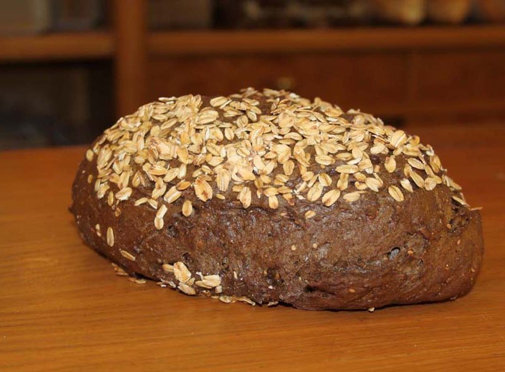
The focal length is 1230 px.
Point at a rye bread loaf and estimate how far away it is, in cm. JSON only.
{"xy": [276, 205], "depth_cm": 60.2}
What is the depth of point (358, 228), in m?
0.600
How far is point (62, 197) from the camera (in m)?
0.778
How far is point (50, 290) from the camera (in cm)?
63.6
